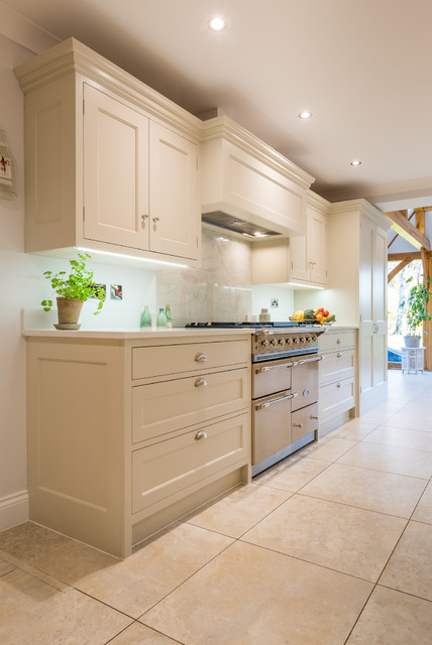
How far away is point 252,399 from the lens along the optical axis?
266 cm

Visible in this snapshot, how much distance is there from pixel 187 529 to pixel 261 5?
8.35ft

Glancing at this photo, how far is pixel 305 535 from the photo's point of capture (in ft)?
6.56

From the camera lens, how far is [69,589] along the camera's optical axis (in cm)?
160

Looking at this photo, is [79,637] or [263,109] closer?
[79,637]

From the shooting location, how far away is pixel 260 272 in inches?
164

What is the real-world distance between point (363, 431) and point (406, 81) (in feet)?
9.11

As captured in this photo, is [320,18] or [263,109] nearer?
[320,18]

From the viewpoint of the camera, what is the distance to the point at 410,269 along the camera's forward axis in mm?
9961

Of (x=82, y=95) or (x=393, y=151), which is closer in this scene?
(x=82, y=95)

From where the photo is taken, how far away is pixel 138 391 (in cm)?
185

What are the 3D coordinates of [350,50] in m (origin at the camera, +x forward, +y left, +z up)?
(2.50, -0.77, 1.56)

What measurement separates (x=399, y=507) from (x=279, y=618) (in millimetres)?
1150

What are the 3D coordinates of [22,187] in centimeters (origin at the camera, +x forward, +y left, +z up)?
(223, 99, 69)

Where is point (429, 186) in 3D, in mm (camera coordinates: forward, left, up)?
(4723, -2314, 1472)

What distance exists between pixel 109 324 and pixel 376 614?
1932 millimetres

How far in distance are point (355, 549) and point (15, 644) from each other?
1336 millimetres

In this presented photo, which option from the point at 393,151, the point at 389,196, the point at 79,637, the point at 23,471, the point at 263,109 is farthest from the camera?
the point at 389,196

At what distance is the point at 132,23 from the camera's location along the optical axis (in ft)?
7.33

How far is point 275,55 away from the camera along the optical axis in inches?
99.2

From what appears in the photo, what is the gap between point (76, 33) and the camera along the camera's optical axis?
2307 millimetres

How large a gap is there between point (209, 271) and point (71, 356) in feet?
5.81

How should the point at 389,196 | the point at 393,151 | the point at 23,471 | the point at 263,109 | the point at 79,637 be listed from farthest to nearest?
the point at 389,196, the point at 393,151, the point at 263,109, the point at 23,471, the point at 79,637
